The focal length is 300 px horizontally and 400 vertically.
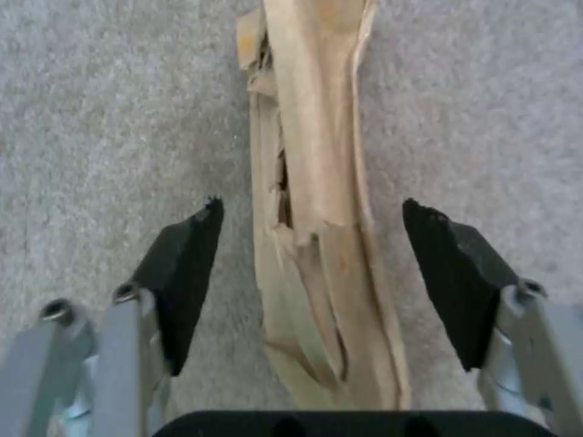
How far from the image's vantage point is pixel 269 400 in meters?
0.146

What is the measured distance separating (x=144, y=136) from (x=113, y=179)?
24 mm

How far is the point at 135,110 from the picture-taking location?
0.162 meters

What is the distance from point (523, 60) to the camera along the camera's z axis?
17.4 centimetres

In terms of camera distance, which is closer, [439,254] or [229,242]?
[439,254]

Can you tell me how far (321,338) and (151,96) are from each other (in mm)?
134

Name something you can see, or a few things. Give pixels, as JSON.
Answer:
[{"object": "crumpled tan paper wrapper", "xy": [316, 199]}]

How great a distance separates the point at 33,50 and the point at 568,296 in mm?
311

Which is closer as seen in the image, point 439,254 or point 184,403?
point 439,254

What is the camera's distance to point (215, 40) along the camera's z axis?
0.168 m

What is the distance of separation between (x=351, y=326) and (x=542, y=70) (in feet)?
0.559

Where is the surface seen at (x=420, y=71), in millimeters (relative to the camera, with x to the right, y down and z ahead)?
(75, -65, 171)

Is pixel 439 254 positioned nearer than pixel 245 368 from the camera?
Yes

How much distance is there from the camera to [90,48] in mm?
165

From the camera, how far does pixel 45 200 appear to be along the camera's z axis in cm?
15.4

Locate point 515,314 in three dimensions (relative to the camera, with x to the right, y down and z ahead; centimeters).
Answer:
(5.7, 1.8, 7.4)

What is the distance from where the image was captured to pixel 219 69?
0.546 ft

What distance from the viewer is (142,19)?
0.553ft
